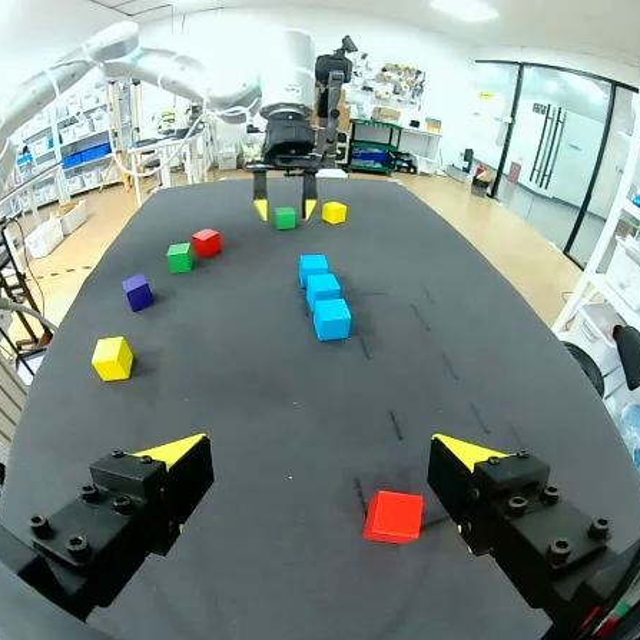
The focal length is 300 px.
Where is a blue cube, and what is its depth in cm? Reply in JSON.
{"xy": [330, 314], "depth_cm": 29.2}
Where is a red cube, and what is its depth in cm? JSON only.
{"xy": [394, 514], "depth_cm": 16.0}
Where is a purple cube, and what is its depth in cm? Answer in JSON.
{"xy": [139, 294], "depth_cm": 30.3}
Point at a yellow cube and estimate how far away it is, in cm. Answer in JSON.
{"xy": [113, 357], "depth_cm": 22.2}
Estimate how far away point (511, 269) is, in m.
2.13
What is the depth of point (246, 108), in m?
0.41
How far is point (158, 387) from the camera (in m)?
0.24
